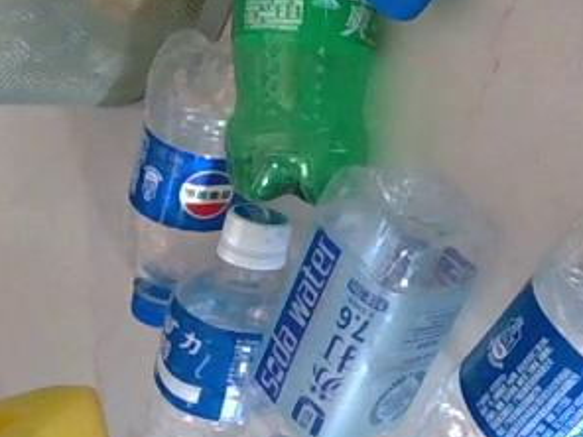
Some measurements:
depth at point (556, 436): 9 inches.
point (430, 262) camera depth: 11 inches.
point (414, 422) depth estimate: 13 inches.
